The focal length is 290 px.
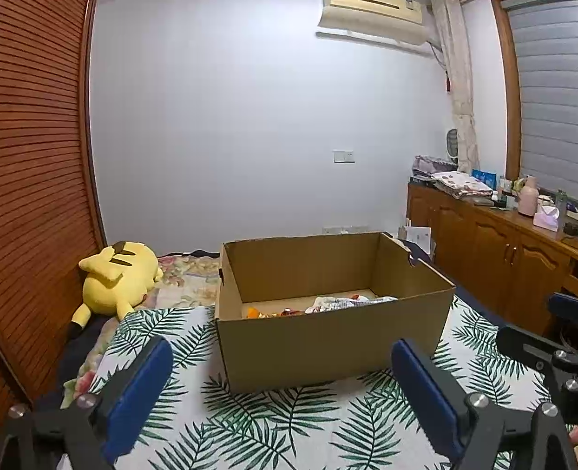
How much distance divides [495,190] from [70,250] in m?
2.412

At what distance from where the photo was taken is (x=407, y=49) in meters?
1.914

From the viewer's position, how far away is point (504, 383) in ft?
0.944

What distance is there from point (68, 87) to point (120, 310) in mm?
864

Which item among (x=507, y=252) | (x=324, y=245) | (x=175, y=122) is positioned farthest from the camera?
(x=175, y=122)

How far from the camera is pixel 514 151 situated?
1.476 m

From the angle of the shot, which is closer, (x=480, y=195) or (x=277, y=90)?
(x=480, y=195)

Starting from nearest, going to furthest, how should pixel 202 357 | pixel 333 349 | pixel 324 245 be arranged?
pixel 333 349, pixel 202 357, pixel 324 245

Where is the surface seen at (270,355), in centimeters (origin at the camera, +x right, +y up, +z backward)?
(-2.1, -13.6, -30.3)

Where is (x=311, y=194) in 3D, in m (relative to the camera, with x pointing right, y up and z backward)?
(0.174, 0.313, -2.193)

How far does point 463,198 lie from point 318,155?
109.9 centimetres

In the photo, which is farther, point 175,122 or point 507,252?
point 175,122

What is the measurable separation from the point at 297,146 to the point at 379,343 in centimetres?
189.3

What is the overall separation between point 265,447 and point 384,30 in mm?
2521

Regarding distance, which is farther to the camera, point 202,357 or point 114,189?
point 114,189

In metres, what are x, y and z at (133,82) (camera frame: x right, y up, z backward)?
(-1.113, 1.137, -1.644)

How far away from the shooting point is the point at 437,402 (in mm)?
68

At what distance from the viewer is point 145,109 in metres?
1.737

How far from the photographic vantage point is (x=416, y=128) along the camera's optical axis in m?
2.146

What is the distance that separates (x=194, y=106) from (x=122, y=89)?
0.595m

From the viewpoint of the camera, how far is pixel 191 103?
1797 millimetres

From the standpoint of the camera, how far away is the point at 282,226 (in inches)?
87.93

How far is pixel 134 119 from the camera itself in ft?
5.709
